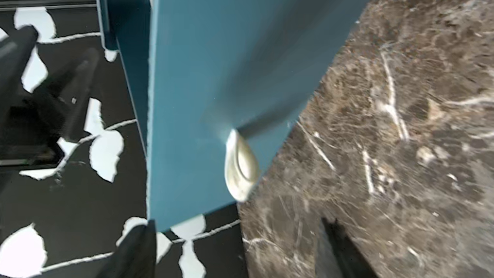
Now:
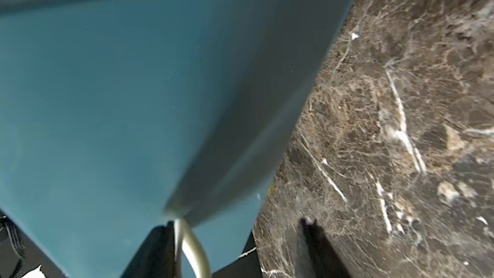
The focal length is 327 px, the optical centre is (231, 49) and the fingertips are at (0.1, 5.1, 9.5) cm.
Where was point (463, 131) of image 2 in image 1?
[443, 104]
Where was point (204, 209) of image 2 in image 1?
[252, 127]
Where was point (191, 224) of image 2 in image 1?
[244, 137]
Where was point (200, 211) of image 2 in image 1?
[249, 127]
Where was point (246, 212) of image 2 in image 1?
[274, 142]
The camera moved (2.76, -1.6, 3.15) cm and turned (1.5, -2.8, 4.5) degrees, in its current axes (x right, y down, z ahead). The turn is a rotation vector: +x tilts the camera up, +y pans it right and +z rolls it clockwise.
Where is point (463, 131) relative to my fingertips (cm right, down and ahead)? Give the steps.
Match in image 1: (443, 104)
Lens distortion: small
Corrected for the turn = (443, 104) rotated by (-1.5, 2.8, -4.5) degrees = (472, 97)
Shift in y = 97 − 131 = -34 px
Pixels from centre = 97 − 49 = 48 px
Depth = (focal length × move down − pixels from centre × move ahead) / shift = (327 × (-1.6) − 48 × 3.15) / (-34) = (-523.2 − 151.2) / (-34) = -674.4 / (-34) = 19.8 cm
Right of the camera ≈ 14.1 cm
Down from the camera ≈ 4.6 cm
Offset = (right, down, depth) − fingertips = (14.1, 4.6, 19.8) − (0.1, 5.1, 9.5) = (14.0, -0.5, 10.3) cm
If I closed now, would that point be between the fingertips? no
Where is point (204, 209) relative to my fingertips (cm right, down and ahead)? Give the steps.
Match in image 1: (252, 127)
Lens distortion: small
Corrected for the turn = (252, 127) rotated by (-1.5, 2.8, -4.5) degrees = (275, 134)
Shift in y = 134 − 209 = -75 px
Pixels from centre = 134 − 49 = 85 px
Depth = (focal length × move down − pixels from centre × move ahead) / shift = (327 × (-1.6) − 85 × 3.15) / (-75) = (-523.2 − 267.75) / (-75) = -790.95 / (-75) = 10.5 cm
Right of the camera ≈ -0.9 cm
Down from the camera ≈ 4.8 cm
Offset = (right, down, depth) − fingertips = (-0.9, 4.8, 10.5) − (0.1, 5.1, 9.5) = (-1.0, -0.3, 1.0) cm
If I closed now, would that point be between the fingertips? maybe
